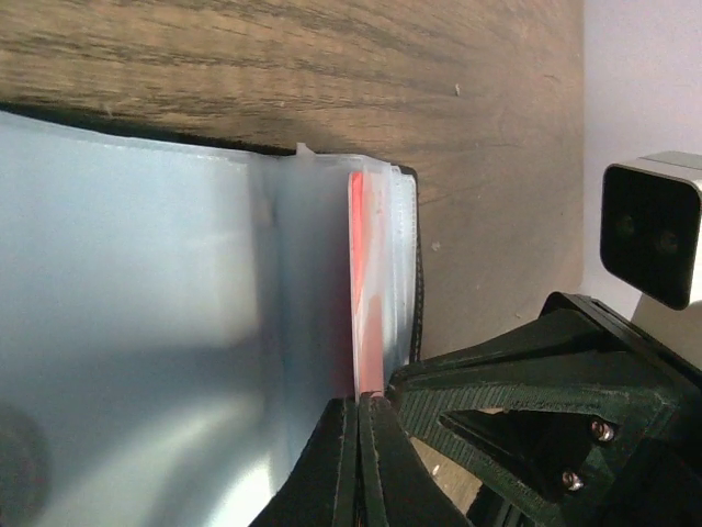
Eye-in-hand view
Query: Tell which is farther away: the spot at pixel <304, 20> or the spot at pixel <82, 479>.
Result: The spot at pixel <304, 20>
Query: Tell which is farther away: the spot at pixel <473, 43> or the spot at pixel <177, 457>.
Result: The spot at pixel <473, 43>
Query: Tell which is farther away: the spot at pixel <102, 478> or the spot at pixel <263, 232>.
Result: The spot at pixel <263, 232>
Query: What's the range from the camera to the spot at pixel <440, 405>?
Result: 0.133 metres
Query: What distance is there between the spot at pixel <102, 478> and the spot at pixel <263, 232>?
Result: 0.059 metres
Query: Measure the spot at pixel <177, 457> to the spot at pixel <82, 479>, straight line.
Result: 0.018 metres
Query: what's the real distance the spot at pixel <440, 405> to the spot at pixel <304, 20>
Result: 0.118 metres
